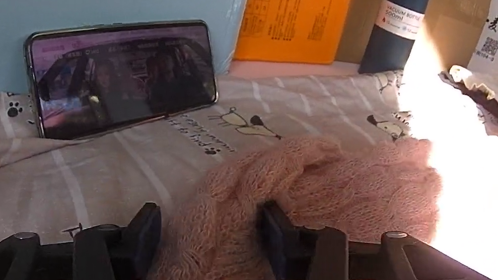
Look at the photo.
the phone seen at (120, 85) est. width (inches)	2.9
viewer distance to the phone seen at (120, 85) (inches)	10.3
